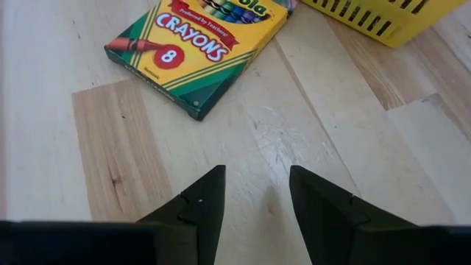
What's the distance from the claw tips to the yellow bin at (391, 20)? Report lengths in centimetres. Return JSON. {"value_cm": 13.1}
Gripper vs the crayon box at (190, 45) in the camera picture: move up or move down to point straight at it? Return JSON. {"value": "up"}
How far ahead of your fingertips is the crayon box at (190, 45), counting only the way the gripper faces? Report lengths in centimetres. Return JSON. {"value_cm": 5.9}
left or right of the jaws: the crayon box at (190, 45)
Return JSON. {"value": "left"}
